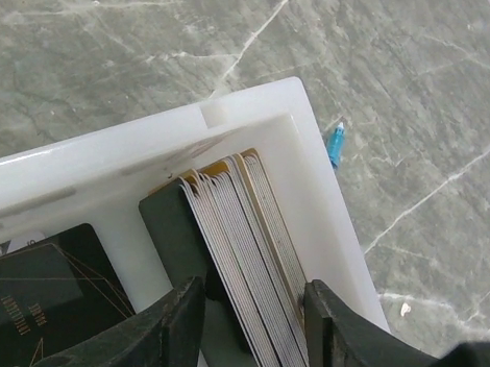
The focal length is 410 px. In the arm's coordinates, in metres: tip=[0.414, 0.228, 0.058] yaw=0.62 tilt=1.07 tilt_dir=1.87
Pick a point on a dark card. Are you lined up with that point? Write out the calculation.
Dark card: pixel (13, 310)
Where the gripper would land if it went straight down: (261, 283)
Error right in the image ≈ -0.078 m
Error up in the image ≈ -0.009 m
Image right, in the arm's axes = (cos(yaw), sin(yaw)) = (cos(0.62), sin(0.62)) = (0.814, 0.581)
Image up, in the arm's axes = (-sin(yaw), cos(yaw)) = (-0.581, 0.814)
Move = error right × image right + error up × image up = -0.078 × (0.814, 0.581) + (-0.009) × (-0.581, 0.814) = (-0.058, -0.053) m
Goal = tip + move = (0.414, 0.228) + (-0.058, -0.053) = (0.356, 0.175) m
Length of the move = √((-0.058)² + (-0.053)²) = 0.079 m
Lined up (within 0.02 m)? 0.079 ≥ 0.02, so no
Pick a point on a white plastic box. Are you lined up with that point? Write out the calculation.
White plastic box: pixel (91, 177)
Where the gripper would land if it went straight down: (261, 283)
Error right in the image ≈ -0.062 m
Error up in the image ≈ 0.026 m
Image right, in the arm's axes = (cos(yaw), sin(yaw)) = (cos(0.62), sin(0.62)) = (0.814, 0.581)
Image up, in the arm's axes = (-sin(yaw), cos(yaw)) = (-0.581, 0.814)
Move = error right × image right + error up × image up = -0.062 × (0.814, 0.581) + 0.026 × (-0.581, 0.814) = (-0.066, -0.015) m
Goal = tip + move = (0.414, 0.228) + (-0.066, -0.015) = (0.348, 0.213) m
Length of the move = √((-0.066)² + (-0.015)²) = 0.068 m
Lined up (within 0.02 m)? 0.068 ≥ 0.02, so no
